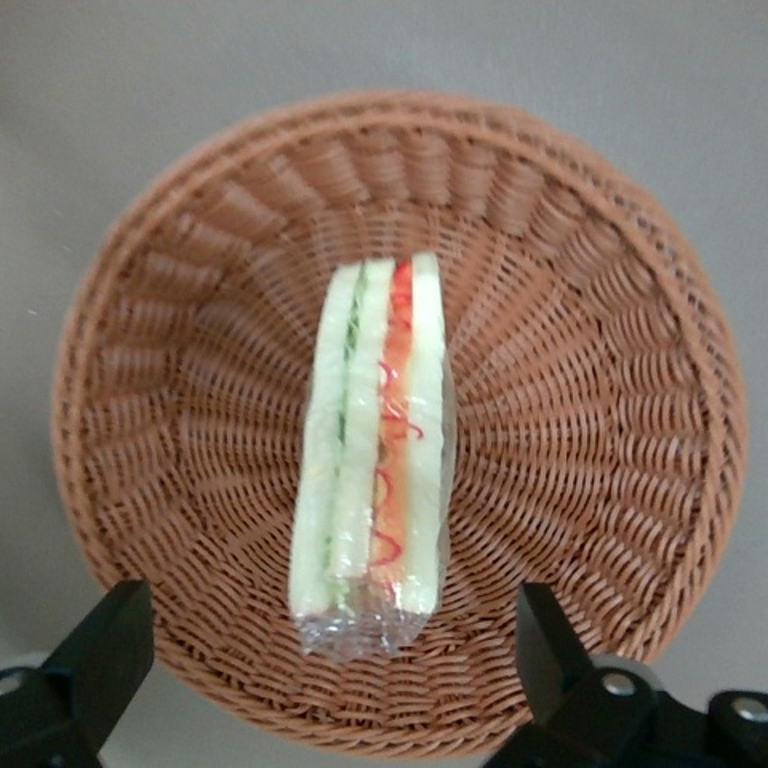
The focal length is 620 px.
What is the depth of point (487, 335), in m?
0.287
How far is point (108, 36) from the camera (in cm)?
28.9
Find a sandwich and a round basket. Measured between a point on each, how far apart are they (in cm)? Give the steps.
Sandwich: at (370, 444), depth ≈ 21.4 cm
Round basket: at (620, 402), depth ≈ 29.1 cm
Gap across the image ≈ 11.6 cm
Depth gap = 29.1 - 21.4 = 7.7 cm
Straight-line distance = √(gap across the image² + depth gap²) = √(11.6² + 7.7²) = 13.9 cm
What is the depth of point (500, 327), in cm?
28.6
